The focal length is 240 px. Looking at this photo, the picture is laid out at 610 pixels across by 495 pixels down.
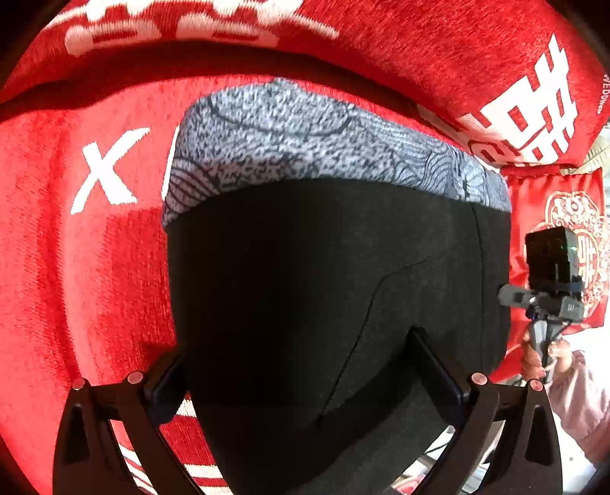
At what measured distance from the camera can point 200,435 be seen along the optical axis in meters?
0.122

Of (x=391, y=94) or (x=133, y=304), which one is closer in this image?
(x=133, y=304)

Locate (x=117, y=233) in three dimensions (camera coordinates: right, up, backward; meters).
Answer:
(-0.115, 0.016, -0.110)

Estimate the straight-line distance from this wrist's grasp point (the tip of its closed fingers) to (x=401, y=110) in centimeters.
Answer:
24.6

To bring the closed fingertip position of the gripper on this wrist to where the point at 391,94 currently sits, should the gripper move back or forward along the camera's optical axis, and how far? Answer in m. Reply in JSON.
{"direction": "forward", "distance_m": 0.074}

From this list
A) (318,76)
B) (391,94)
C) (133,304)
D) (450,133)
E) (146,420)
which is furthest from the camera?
(450,133)

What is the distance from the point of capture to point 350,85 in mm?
179

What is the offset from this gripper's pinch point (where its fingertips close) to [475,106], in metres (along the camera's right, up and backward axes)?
(0.194, 0.210, -0.043)

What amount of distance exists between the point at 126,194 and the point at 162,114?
0.205 feet

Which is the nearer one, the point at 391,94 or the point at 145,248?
the point at 145,248

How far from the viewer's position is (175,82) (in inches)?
4.68

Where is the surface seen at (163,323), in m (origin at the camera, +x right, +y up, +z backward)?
(-0.084, -0.037, -0.117)

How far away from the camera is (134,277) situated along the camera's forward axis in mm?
112

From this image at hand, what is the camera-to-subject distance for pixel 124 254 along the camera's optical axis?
11.1 centimetres

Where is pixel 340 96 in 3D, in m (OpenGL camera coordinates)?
(0.031, 0.148, -0.175)

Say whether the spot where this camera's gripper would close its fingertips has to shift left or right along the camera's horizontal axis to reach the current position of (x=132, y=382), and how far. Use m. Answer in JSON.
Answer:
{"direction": "left", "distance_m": 0.064}

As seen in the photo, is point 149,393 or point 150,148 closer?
point 149,393

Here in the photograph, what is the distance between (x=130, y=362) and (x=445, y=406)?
0.166m

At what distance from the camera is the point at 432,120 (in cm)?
24.7

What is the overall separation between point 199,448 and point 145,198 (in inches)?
7.07

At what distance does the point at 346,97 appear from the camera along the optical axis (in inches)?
7.04

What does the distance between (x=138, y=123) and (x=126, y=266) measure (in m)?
0.101

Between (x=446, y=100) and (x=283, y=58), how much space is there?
0.167 meters

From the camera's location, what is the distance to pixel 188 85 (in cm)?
12.3

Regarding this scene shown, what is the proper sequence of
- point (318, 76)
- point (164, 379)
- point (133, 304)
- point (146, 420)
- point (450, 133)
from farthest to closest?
point (450, 133) → point (318, 76) → point (133, 304) → point (164, 379) → point (146, 420)

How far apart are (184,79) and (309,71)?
106 millimetres

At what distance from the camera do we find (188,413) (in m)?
0.118
